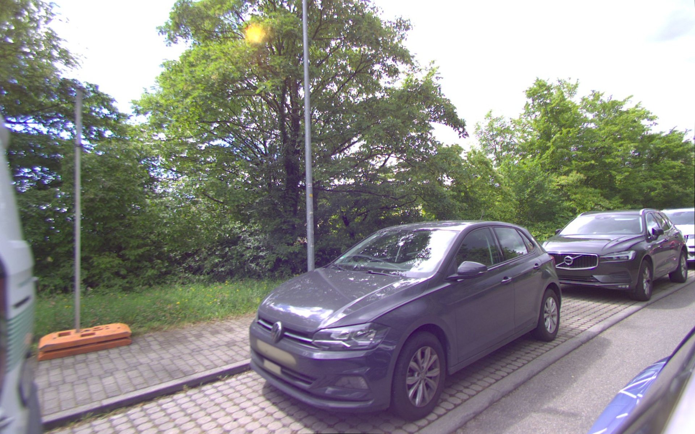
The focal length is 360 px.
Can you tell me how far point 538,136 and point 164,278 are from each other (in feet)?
70.3

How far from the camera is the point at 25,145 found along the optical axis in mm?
8833

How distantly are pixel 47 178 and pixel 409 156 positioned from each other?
9219mm

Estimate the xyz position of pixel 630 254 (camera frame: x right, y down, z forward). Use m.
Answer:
(5.03, 0.69, 6.27)

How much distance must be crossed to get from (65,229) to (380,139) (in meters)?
7.12

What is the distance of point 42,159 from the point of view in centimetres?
881

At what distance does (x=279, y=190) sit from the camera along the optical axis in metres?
10.5

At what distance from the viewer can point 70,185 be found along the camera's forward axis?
776 cm

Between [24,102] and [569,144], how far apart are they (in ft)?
87.1

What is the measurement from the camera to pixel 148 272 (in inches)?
331

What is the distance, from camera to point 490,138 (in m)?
21.6

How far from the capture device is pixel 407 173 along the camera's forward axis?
12018 mm

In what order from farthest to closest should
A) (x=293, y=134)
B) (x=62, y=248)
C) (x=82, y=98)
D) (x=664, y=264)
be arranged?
(x=293, y=134) → (x=62, y=248) → (x=664, y=264) → (x=82, y=98)

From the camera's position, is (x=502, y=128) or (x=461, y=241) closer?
(x=461, y=241)

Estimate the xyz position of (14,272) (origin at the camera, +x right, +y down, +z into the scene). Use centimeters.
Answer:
(-721, 126, 789)

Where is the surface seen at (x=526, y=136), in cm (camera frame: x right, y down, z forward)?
(1163, -466, 2271)

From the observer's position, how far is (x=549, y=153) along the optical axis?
807 inches

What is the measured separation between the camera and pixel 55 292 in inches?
361

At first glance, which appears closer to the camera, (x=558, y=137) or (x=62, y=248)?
(x=62, y=248)

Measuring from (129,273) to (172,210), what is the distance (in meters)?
1.73

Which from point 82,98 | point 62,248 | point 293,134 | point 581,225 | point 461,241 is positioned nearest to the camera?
point 461,241

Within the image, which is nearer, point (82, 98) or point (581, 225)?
point (82, 98)

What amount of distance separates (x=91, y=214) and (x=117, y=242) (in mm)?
903
